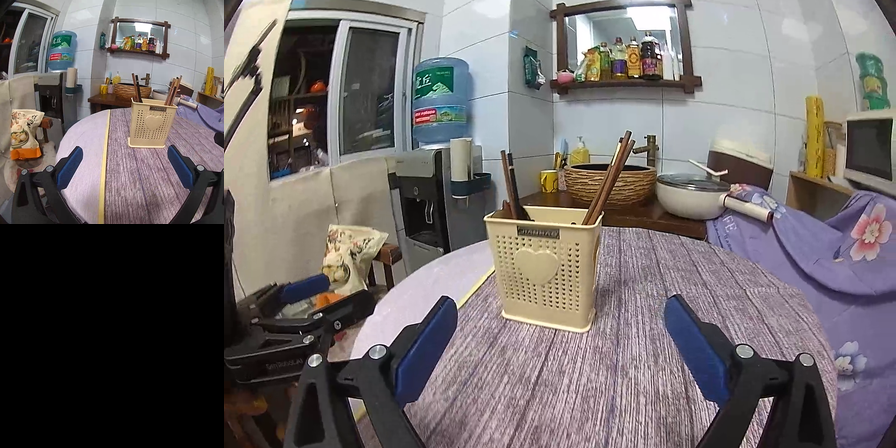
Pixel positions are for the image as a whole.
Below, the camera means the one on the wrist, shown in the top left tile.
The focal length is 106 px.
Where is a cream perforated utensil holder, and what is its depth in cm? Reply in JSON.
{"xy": [152, 124], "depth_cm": 31.6}
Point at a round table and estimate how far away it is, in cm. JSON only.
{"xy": [143, 172], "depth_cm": 24.7}
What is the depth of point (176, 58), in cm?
109.9
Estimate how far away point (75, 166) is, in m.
0.087
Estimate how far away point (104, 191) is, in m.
0.183
